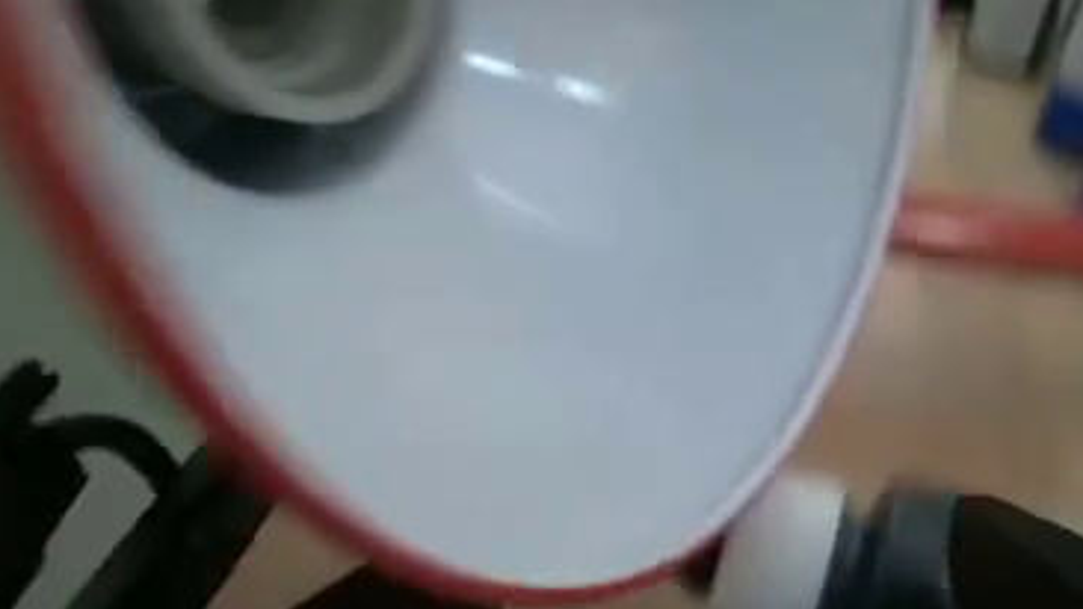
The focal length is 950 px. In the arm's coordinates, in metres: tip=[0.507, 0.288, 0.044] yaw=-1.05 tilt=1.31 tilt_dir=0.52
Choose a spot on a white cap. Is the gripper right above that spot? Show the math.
White cap: pixel (782, 601)
Where the gripper would land: (727, 530)
Offset right in the picture: about 0.009 m
Offset up in the picture: about 0.002 m
Picture right, in the arm's axes = (cos(yaw), sin(yaw)) = (cos(-1.05), sin(-1.05)) = (0.498, -0.867)
Picture up, in the arm's axes = (-sin(yaw), cos(yaw)) = (0.867, 0.498)
Move = offset right * picture right + offset up * picture up = 0.009 * (0.498, -0.867) + 0.002 * (0.867, 0.498) = (0.006, -0.007) m
New position = tip + move = (0.507, 0.288) + (0.006, -0.007) = (0.513, 0.281) m
Length of the move = sqrt(0.006^2 + (-0.007)^2) = 0.009 m
Lined up (within 0.02 m)? 0.009 < 0.02, so yes
